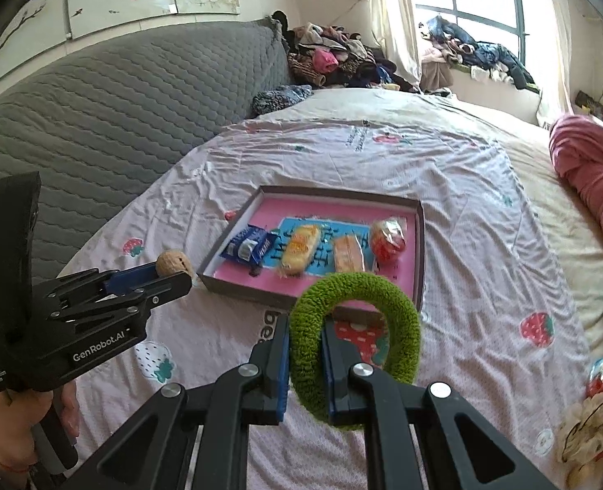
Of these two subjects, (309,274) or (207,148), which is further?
(207,148)

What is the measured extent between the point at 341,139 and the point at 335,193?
30.8cm

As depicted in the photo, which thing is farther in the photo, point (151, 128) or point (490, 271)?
point (151, 128)

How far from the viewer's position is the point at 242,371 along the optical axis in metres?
0.072

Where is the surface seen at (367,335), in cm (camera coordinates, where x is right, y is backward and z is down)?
(7.8, -27.7, 10.7)

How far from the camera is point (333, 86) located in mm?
1511

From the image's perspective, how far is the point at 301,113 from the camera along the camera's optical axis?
1.009 meters

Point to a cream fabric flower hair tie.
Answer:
(593,430)

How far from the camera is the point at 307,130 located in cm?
75.5

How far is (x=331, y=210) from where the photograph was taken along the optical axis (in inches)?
17.69

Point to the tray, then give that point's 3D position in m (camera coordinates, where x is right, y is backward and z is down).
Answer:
[420, 257], at (0.167, -0.328, 0.016)

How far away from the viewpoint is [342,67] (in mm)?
1437

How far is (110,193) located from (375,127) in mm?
854

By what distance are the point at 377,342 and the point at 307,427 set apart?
125 millimetres

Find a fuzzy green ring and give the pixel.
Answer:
(395, 310)

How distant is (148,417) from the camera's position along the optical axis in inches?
1.85

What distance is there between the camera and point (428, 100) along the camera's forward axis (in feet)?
3.529

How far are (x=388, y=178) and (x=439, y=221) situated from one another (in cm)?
15.1

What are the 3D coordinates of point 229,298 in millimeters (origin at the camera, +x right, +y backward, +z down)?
(-105, -352, 77)

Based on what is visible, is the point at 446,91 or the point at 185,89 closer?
the point at 185,89
